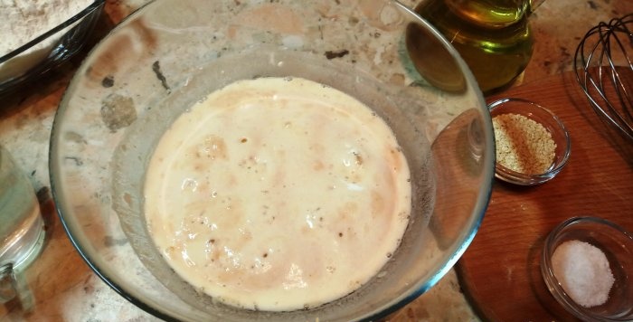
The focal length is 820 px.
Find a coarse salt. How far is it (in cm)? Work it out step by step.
Location: (582, 272)
Endpoints: (562, 243), (603, 303)
Apparent size = sqrt((603 - 562)**2 + (303 - 243)**2) = 73 px
Real size ~ 4.8 cm
Depth = focal length * real size / apparent size = 820 * 4.8 / 73 = 53.9 cm
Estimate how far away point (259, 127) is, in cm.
57.1
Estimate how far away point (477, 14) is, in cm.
58.3
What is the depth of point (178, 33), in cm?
57.8
